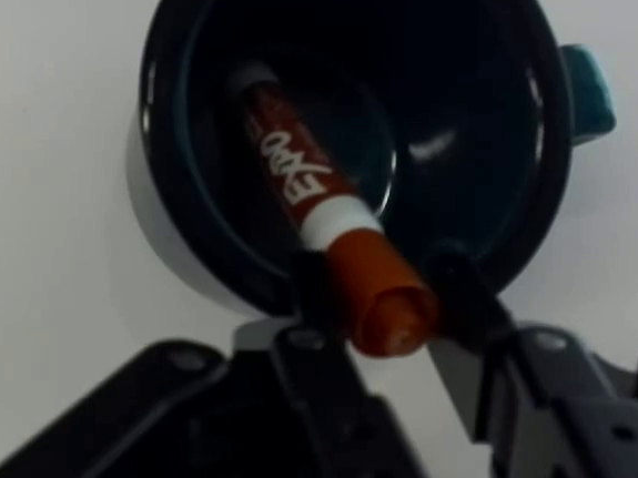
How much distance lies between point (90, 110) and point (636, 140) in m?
0.199

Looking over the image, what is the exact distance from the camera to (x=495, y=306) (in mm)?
148

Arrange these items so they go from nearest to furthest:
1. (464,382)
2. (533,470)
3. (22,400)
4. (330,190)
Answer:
1. (533,470)
2. (464,382)
3. (330,190)
4. (22,400)

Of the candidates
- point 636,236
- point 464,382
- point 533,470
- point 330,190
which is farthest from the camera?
point 636,236

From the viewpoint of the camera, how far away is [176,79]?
173mm

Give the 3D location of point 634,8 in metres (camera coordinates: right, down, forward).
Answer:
(0.118, -0.087, 0.320)

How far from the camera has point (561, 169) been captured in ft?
0.671

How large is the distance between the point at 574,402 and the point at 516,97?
115 millimetres

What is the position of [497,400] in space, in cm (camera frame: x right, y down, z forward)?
(3.0, 2.7, 14.2)

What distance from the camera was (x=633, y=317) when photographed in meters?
0.309

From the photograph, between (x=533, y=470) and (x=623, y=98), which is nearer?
(x=533, y=470)

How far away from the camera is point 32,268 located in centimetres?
24.5

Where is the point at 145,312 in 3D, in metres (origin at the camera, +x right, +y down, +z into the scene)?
(-0.055, 0.023, 0.255)

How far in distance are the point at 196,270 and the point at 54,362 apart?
53mm

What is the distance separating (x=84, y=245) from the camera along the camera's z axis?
0.251 m

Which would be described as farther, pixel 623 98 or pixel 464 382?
pixel 623 98

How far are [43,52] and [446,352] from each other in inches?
6.39

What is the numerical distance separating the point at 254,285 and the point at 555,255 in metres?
0.159

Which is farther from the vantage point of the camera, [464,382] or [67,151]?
[67,151]

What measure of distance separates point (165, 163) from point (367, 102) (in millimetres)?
90

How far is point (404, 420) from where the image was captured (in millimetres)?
279

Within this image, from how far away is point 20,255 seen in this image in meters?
0.244

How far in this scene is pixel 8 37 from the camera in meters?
0.248
